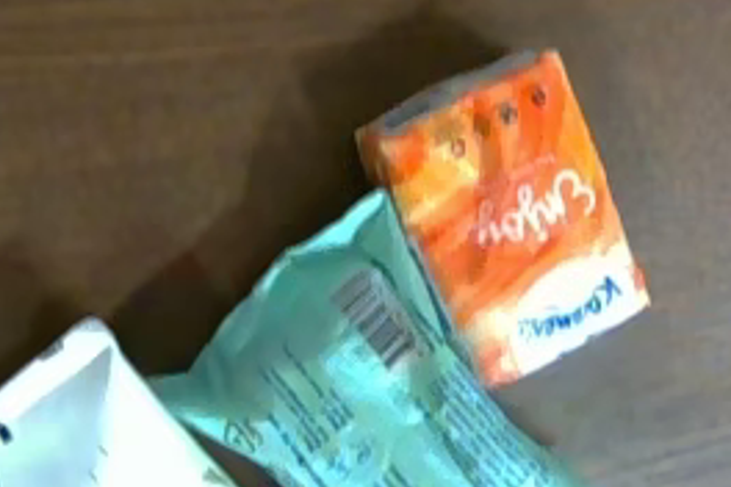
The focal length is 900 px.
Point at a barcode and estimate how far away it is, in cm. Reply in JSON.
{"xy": [372, 311], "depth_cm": 22.0}
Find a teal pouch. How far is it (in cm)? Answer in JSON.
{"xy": [328, 386], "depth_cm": 21.5}
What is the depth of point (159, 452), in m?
0.22
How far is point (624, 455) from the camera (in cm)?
26.8
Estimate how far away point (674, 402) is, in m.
0.27
